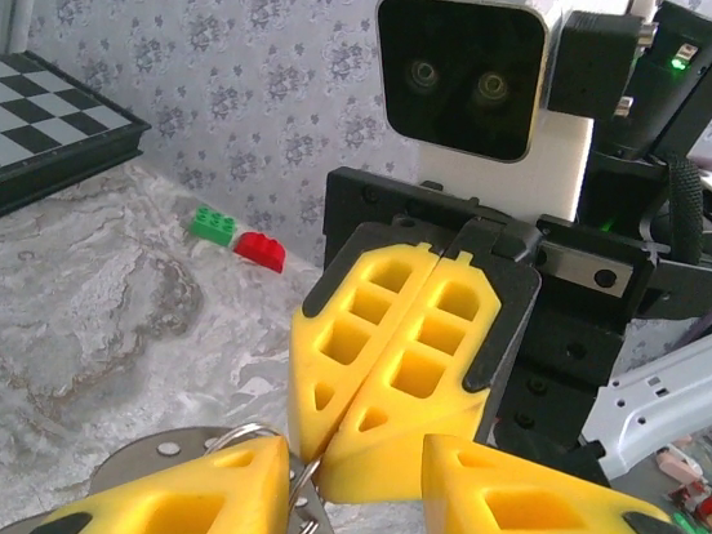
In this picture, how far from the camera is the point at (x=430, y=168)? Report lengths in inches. approximately 6.6 inches
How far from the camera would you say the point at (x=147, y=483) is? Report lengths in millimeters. approximately 71 millimeters
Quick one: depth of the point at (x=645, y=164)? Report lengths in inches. approximately 7.8 inches
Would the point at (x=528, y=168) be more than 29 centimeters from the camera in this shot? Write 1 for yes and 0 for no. 0
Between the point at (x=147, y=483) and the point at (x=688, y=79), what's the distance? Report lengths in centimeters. approximately 21.4 centimeters
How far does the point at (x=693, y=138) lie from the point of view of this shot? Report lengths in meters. approximately 0.208 meters
